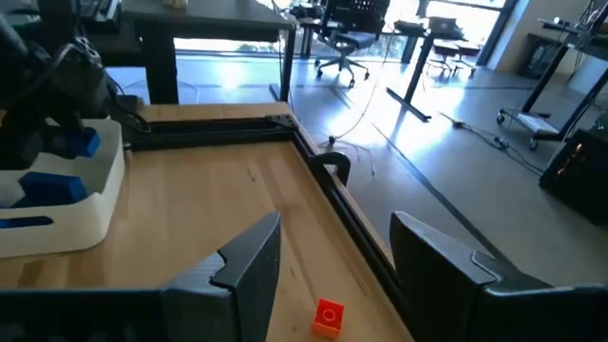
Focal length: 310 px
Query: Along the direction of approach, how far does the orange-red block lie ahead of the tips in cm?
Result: 18.0 centimetres.
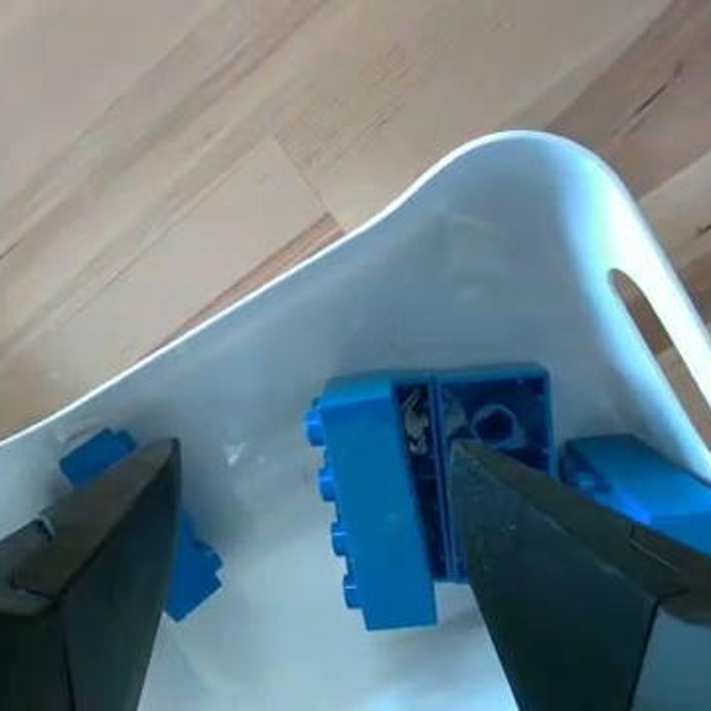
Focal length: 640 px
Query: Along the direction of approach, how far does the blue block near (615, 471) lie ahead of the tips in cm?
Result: 5.2 centimetres.
